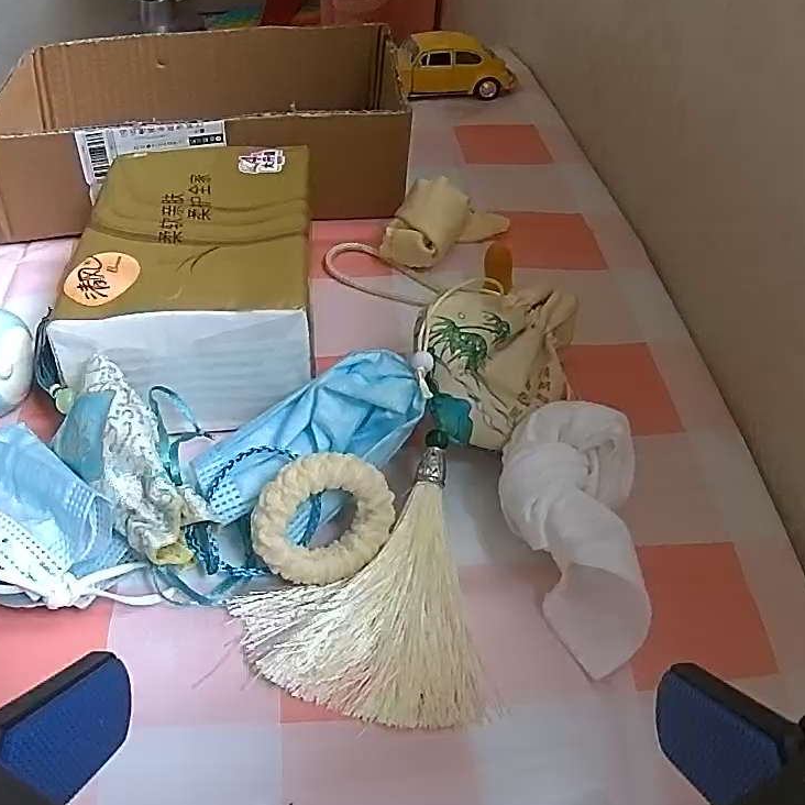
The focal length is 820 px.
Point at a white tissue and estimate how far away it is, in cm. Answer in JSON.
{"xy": [568, 459], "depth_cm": 26.9}
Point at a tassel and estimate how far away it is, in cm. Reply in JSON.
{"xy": [378, 647], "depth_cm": 25.3}
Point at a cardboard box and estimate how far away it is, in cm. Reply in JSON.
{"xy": [323, 91], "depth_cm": 48.3}
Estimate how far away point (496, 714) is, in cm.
24.2
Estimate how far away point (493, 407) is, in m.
0.29
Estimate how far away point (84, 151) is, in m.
0.36
